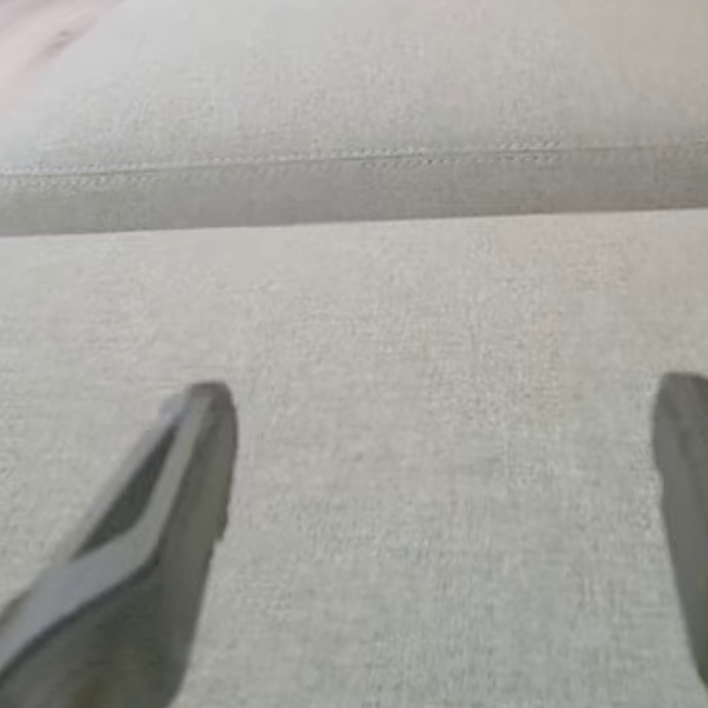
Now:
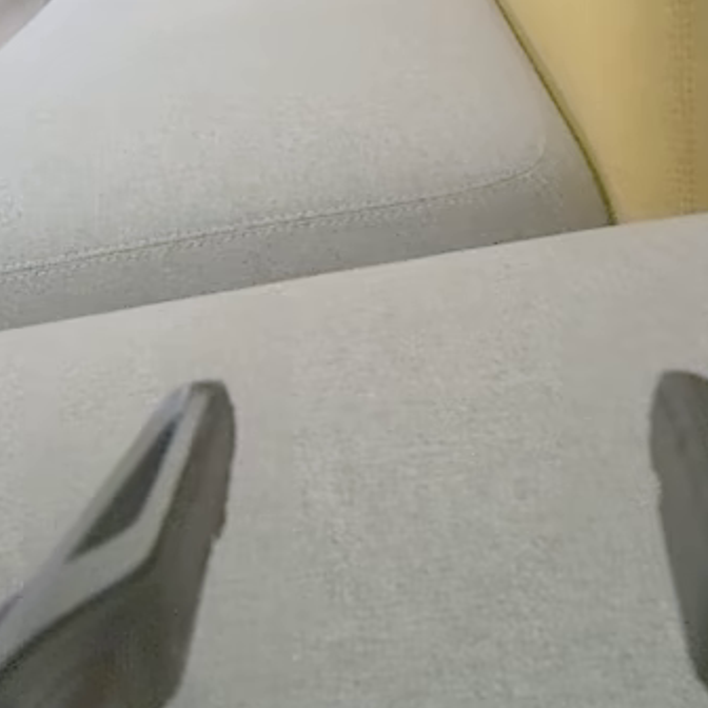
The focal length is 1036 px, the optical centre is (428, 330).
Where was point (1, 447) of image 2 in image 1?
[198, 356]
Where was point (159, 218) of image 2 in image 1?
[354, 131]
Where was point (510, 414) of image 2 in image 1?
out of view
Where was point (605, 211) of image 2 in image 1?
out of view
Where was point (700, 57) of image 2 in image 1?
out of view
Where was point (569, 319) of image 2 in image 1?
out of view
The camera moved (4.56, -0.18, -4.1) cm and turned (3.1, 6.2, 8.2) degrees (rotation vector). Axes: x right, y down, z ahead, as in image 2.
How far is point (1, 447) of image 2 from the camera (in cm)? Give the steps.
Match in image 1: (198, 356)
Lens distortion: small
Without the rotation = (198, 356) rotated by (-3.1, -6.2, -8.2) degrees = (87, 456)
Parallax in x = 87 − 1 = 86 px
Pixels from centre = 87 − 428 = -341 px
Depth = (focal length × move right − pixels from centre × move ahead) / parallax = (1036 × 4.56 − (-341) × (-4.1)) / 86 = (4724.16 − 1398.1) / 86 = 3326.06 / 86 = 38.7 cm
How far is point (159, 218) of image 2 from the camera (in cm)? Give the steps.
Match in image 1: (354, 131)
Lens distortion: small
Without the rotation = (354, 131) rotated by (-3.1, -6.2, -8.2) degrees = (217, 207)
Parallax in x = 217 − 159 = 58 px
Pixels from centre = 217 − 428 = -211 px
Depth = (focal length × move right − pixels from centre × move ahead) / parallax = (1036 × 4.56 − (-211) × (-4.1)) / 58 = (4724.16 − 865.1) / 58 = 3859.06 / 58 = 66.5 cm
